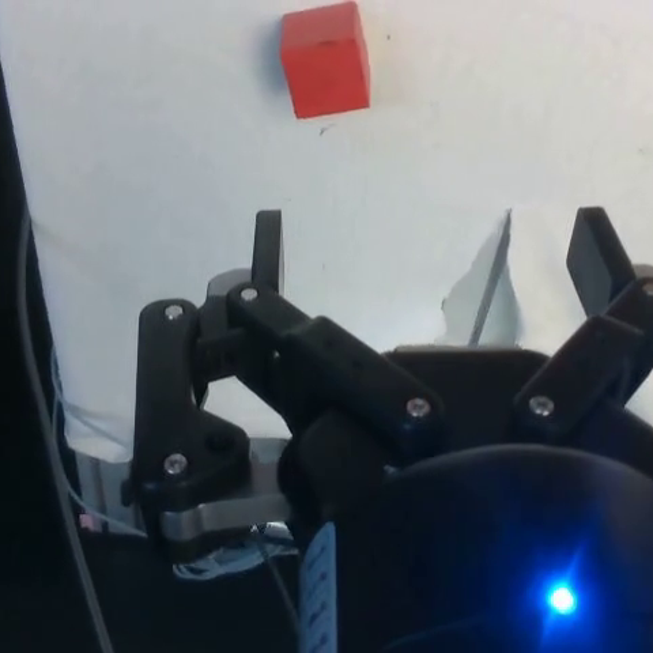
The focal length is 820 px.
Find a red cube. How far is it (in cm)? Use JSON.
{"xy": [325, 60], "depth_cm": 51.0}
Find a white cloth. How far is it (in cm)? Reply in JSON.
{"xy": [597, 124], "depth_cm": 58.7}
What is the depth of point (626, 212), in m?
0.636
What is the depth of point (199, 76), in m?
0.579
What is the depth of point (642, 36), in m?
0.542
